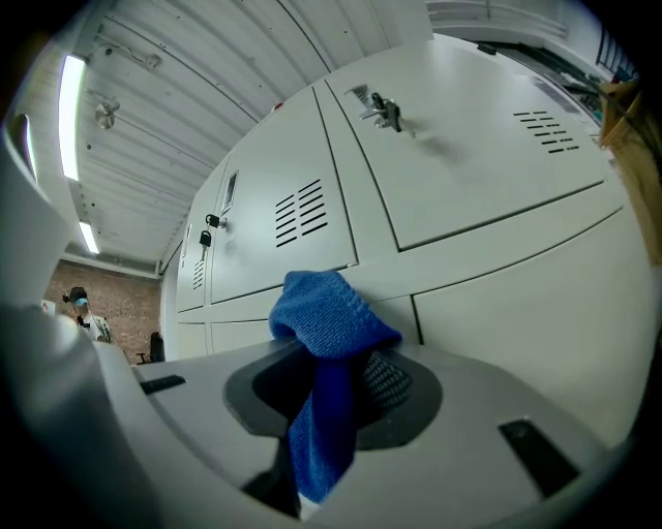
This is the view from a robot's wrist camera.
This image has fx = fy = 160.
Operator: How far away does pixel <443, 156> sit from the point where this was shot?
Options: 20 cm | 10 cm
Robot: 10 cm
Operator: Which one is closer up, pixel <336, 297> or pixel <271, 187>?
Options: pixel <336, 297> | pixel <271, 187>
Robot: pixel <336, 297>
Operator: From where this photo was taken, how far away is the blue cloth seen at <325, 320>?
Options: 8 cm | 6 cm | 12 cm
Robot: 8 cm
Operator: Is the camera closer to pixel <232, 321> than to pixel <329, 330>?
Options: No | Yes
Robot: No
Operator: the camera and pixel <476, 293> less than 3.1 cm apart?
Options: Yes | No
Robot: No
